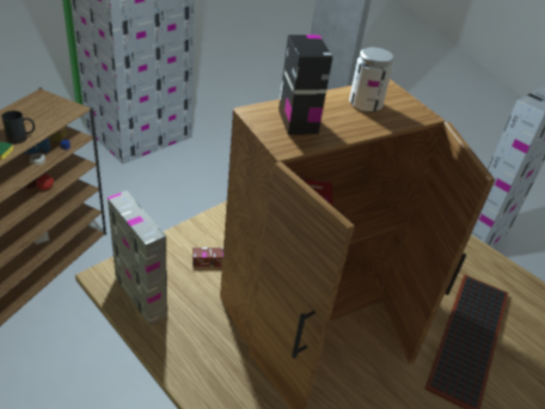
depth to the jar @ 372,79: 3.8 feet.
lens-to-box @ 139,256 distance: 4.3 feet.
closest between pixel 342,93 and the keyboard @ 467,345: Pixel 342,93.
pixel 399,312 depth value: 4.9 feet.
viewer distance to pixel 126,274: 4.8 feet.
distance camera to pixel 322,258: 3.3 feet.
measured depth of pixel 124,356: 7.6 feet.
